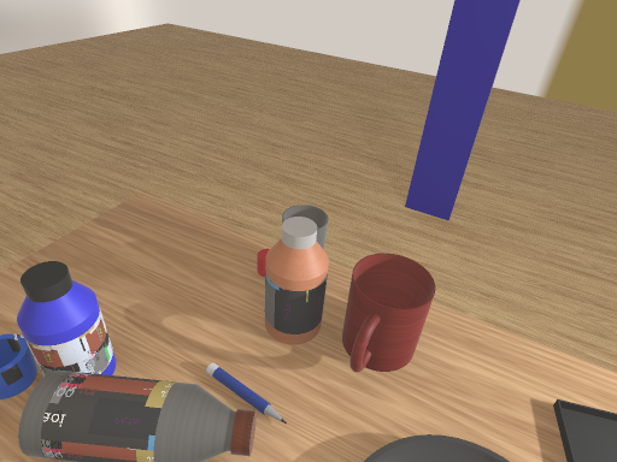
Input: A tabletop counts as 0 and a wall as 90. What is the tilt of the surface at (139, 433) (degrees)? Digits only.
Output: 43
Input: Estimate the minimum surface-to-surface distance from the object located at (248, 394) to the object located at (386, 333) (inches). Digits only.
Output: 2.6
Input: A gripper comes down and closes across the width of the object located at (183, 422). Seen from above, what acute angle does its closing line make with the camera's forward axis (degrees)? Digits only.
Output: 4
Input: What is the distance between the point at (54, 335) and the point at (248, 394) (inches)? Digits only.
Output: 6.0
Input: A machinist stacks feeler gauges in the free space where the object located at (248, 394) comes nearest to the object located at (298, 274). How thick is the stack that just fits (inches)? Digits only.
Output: 2.3
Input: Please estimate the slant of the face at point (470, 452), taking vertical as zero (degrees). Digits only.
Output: 48
